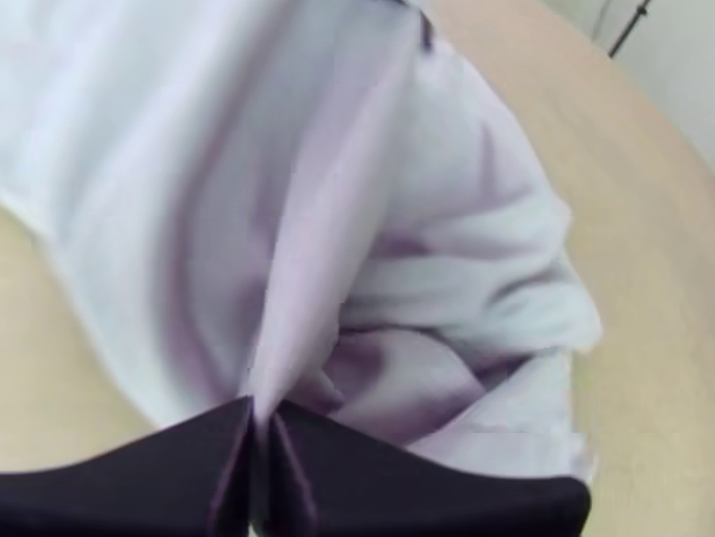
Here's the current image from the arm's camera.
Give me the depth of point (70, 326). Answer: 0.166 m.
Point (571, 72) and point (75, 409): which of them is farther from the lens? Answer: Point (571, 72).
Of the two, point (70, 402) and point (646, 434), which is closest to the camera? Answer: Point (70, 402).
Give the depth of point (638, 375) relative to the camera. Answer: 0.258 m.
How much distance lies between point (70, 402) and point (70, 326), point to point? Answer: 0.033 m.
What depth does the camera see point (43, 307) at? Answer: 0.166 m.
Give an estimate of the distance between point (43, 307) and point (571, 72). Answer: 0.515 m.
